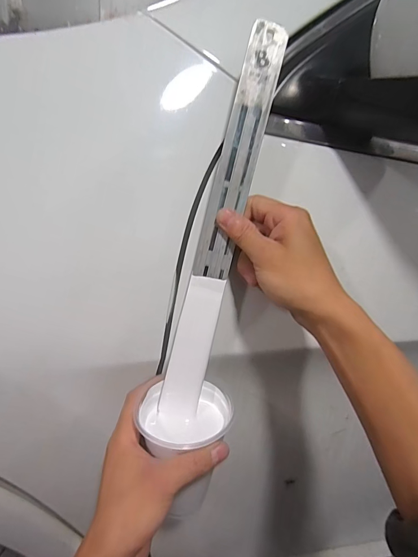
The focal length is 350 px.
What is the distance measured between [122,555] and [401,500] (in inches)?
7.84

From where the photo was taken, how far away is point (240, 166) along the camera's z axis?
30.3cm

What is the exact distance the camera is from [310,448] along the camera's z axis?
452 millimetres

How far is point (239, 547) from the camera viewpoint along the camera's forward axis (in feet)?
1.686

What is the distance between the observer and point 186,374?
12.63 inches

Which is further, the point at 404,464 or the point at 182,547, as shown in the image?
the point at 182,547

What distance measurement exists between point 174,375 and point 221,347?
0.173ft

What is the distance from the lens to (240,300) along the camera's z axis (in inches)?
13.46

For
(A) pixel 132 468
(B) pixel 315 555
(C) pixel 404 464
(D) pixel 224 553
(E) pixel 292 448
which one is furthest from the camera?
(B) pixel 315 555

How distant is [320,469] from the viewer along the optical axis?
0.476 metres

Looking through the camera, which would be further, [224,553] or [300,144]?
[224,553]

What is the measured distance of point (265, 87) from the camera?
0.297m

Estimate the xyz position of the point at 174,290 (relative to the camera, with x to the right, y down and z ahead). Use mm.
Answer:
(-32, 11, 326)

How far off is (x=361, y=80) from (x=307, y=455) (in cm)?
43.1

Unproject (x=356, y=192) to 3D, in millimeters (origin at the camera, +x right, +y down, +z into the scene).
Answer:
(151, -88, 362)

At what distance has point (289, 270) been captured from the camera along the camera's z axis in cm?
27.0

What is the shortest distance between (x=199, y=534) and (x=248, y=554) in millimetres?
121

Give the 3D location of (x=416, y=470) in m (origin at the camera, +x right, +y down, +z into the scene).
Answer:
(0.139, 0.128, 0.236)

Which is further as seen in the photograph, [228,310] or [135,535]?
[228,310]

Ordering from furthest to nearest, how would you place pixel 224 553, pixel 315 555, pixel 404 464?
pixel 315 555
pixel 224 553
pixel 404 464

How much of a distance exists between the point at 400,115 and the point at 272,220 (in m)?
0.155

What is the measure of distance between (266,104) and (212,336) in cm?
20.6

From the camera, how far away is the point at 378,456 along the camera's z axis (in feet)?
0.853
